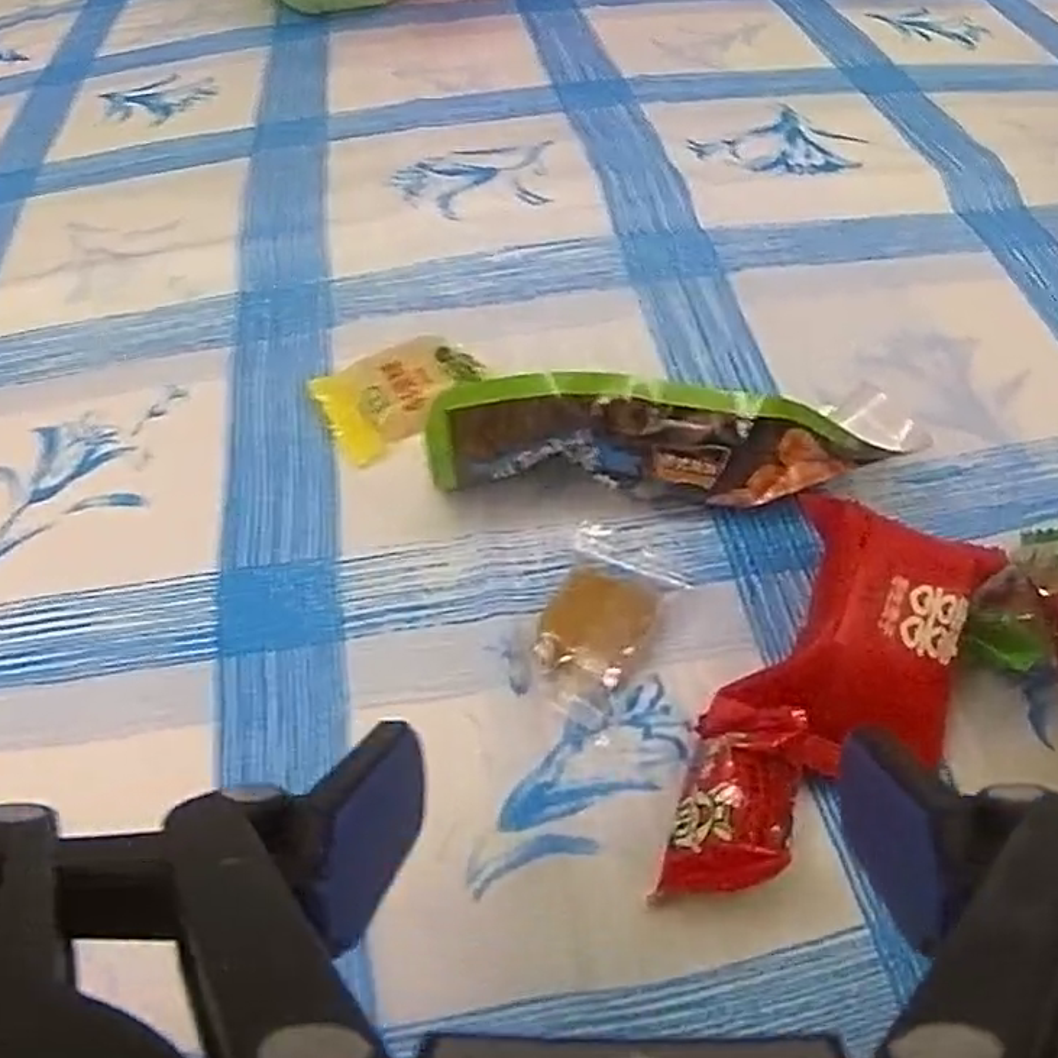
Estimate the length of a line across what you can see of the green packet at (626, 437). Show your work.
True size ≈ 10.4 cm
Edges: (426, 425), (893, 453)
Size in the image = √((893 - 426)² + (453 - 425)²) = 468 px
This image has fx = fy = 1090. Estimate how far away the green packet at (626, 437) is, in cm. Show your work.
Depth = focal length · true size / size in the image = 1090 · 10.4 / 468 = 24.2 cm
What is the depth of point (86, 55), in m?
0.448
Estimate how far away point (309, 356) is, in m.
0.291
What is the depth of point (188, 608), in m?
0.230
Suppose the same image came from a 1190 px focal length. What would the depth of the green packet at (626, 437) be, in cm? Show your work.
Depth = focal length · true size / size in the image = 1190 · 10.4 / 468 = 26.4 cm
